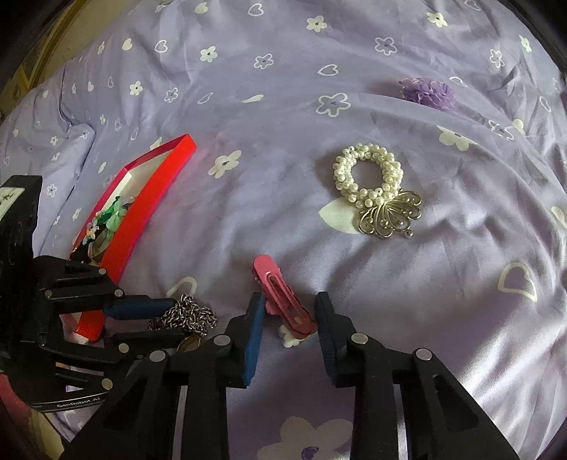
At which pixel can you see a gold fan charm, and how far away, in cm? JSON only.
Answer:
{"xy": [368, 177], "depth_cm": 15.6}

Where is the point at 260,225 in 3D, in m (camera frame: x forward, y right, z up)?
(0.163, -0.021, 0.013)

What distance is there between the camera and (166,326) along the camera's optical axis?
128 mm

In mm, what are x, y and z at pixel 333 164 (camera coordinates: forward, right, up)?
(165, 37, 63)

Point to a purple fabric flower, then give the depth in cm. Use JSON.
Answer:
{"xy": [429, 92], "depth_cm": 17.2}

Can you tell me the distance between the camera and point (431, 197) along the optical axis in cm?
13.1

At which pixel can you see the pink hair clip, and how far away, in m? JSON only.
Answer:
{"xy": [284, 301], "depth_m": 0.120}

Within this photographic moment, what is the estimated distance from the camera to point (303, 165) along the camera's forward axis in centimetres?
18.3

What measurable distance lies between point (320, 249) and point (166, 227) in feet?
0.51

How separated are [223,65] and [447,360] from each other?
1.848 ft

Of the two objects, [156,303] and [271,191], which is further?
[271,191]

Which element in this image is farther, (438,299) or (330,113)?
(330,113)

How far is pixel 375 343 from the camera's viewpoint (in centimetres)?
7.5

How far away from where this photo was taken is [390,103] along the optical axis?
19.2 cm

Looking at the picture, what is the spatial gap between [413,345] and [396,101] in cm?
24.9

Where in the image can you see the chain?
(191, 315)

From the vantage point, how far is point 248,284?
0.457ft

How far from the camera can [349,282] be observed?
120 mm

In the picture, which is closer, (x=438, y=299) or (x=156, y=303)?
(x=438, y=299)

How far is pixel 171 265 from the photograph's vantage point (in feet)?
0.55

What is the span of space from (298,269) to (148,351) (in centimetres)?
11.3
